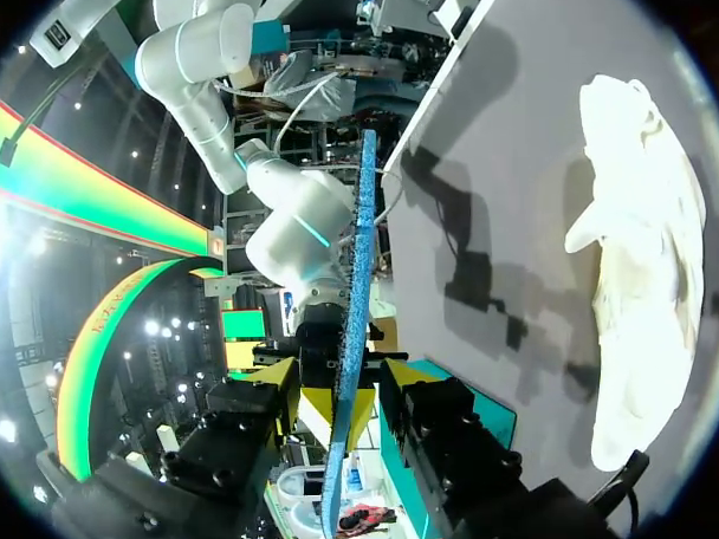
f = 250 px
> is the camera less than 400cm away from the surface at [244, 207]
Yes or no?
Yes.
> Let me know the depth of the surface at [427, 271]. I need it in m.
I'd say 0.610m.
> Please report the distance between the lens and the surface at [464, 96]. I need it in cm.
Roughly 34.3cm from the viewpoint.
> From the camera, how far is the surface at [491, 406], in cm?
32.2cm from the camera.
